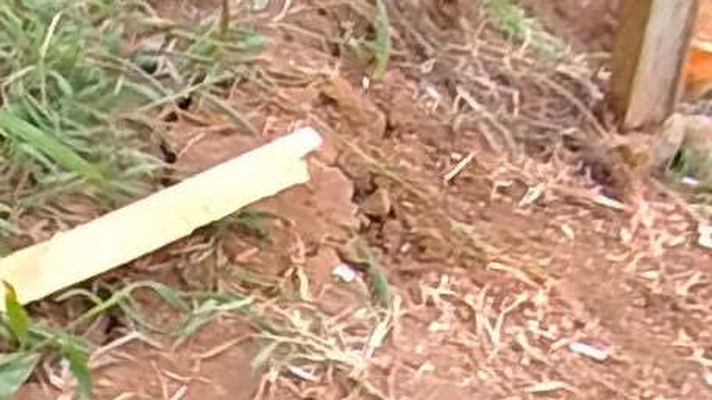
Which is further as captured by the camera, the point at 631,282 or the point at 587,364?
the point at 631,282

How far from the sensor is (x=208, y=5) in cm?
113.4

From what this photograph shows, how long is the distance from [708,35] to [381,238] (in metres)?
1.595

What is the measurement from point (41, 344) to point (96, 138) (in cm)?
25.3

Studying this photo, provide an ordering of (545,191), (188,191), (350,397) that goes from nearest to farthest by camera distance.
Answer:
(350,397) → (188,191) → (545,191)

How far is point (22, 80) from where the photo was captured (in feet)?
3.095

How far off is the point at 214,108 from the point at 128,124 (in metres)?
0.097

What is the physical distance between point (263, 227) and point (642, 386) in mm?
420

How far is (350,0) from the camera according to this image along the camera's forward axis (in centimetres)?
124.4

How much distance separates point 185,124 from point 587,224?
523mm

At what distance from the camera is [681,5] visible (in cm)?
131.6

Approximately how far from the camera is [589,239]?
1.170 metres

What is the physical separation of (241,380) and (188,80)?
1.284 ft

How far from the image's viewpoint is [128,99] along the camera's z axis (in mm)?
993

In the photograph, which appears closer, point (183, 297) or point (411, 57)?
point (183, 297)

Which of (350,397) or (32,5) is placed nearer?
(350,397)

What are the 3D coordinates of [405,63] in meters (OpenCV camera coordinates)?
(0.064, -0.183, 1.261)

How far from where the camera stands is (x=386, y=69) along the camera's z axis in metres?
1.223

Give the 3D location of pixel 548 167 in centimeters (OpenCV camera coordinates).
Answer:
(24.7, -4.1, 123.5)

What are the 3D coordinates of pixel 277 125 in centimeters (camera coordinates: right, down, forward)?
(-8.8, -8.2, 102.4)

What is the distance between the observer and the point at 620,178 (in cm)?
124.9

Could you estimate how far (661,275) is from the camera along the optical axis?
1165mm

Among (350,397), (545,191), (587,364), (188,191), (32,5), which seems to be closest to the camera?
(350,397)
